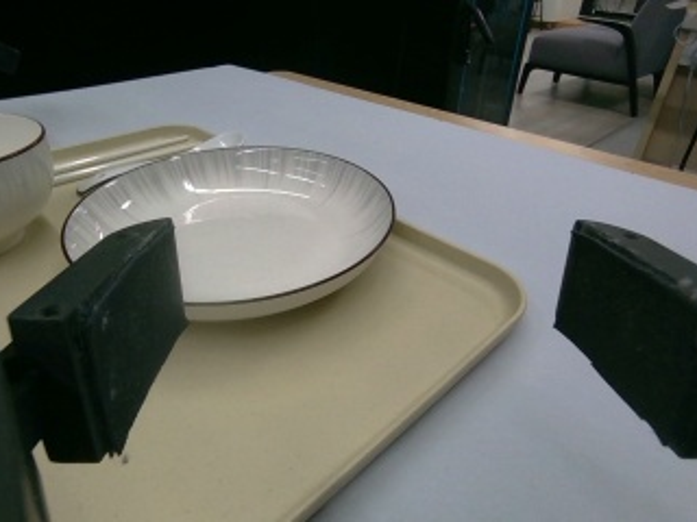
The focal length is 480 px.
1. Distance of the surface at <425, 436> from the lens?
19 centimetres
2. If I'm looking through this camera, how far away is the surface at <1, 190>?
26 centimetres
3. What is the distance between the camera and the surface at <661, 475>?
17 centimetres
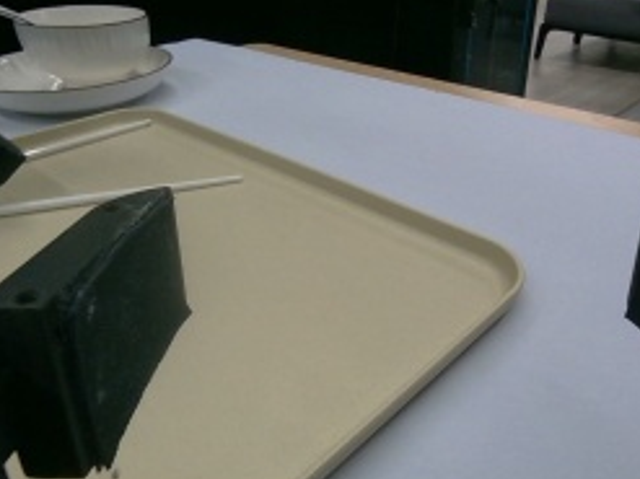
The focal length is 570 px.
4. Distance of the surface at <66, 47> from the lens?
51 centimetres
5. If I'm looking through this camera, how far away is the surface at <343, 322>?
25 centimetres
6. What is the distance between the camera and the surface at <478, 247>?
29 centimetres
